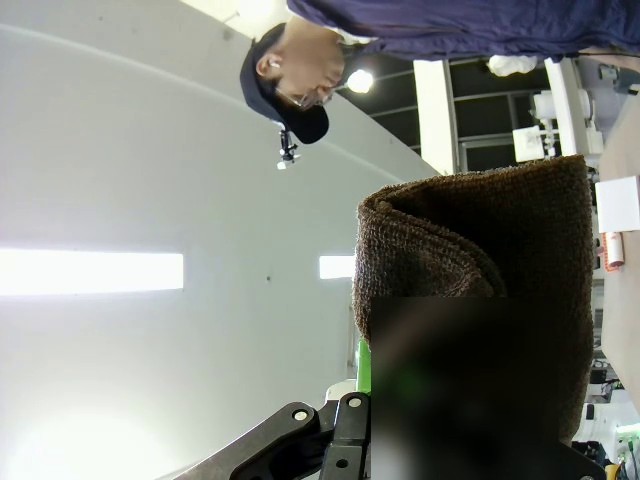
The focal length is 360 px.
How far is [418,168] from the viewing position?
4.42m

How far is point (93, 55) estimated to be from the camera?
1261 millimetres

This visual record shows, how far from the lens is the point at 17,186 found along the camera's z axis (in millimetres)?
1051

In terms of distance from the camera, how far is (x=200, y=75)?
5.796 ft

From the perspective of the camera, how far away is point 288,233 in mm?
2392

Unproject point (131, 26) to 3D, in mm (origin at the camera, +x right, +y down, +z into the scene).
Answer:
(-895, -1096, 1387)

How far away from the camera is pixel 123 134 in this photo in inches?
56.73

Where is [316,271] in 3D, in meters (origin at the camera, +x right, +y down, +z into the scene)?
(0.013, 0.150, 2.635)

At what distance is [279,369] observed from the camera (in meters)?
2.29

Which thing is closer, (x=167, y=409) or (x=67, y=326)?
(x=67, y=326)

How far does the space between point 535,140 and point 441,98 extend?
7.121 feet

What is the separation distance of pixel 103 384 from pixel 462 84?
6.79 meters

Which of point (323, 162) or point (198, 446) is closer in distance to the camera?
point (198, 446)

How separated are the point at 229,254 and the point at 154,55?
3.759 ft

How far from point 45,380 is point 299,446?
1.54 metres

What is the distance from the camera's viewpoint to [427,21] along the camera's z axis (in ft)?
1.67

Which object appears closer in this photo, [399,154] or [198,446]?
[198,446]

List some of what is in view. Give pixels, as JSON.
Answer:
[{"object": "folded brown cloth", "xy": [480, 250]}]
